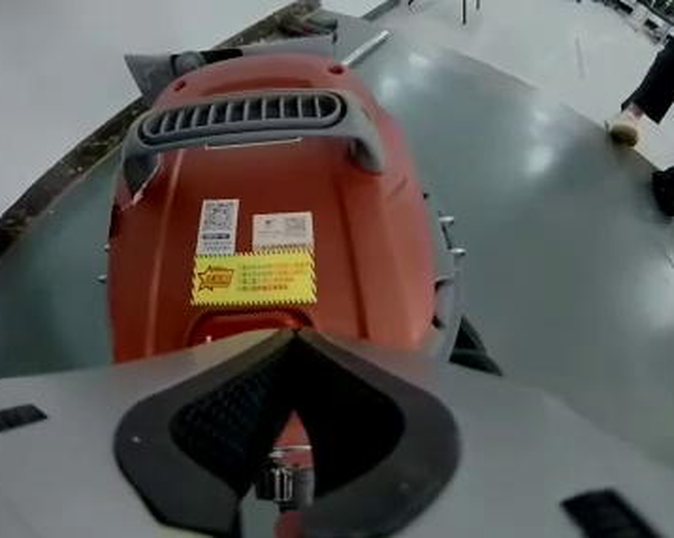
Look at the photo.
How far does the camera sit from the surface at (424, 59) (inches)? Roughly 32.2 inches.
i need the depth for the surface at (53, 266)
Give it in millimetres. Roughly 530 millimetres.
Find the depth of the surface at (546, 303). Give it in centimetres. Roughly 57.4 centimetres.
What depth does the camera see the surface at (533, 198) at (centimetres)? Roughly 65.3 centimetres.
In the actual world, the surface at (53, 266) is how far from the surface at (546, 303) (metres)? Roughly 1.161 metres.
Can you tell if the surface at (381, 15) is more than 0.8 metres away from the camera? Yes.
